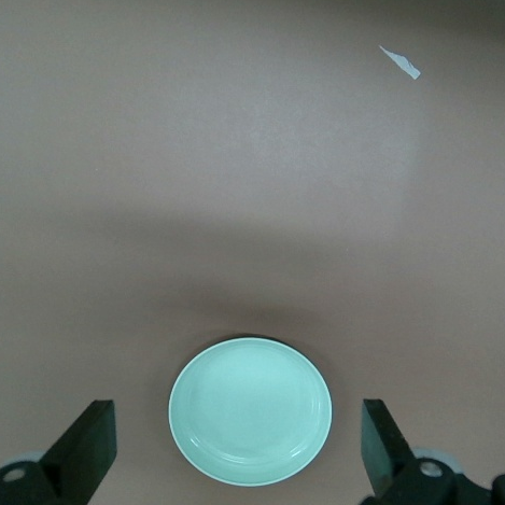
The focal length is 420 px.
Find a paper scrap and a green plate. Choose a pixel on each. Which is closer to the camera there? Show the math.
Paper scrap: at (400, 60), depth ≈ 46.0 cm
Green plate: at (249, 402), depth ≈ 52.4 cm
Compare the depths: 46.0 < 52.4
Answer: paper scrap
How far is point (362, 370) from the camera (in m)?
0.525
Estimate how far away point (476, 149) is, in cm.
47.9
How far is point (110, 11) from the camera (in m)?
0.446
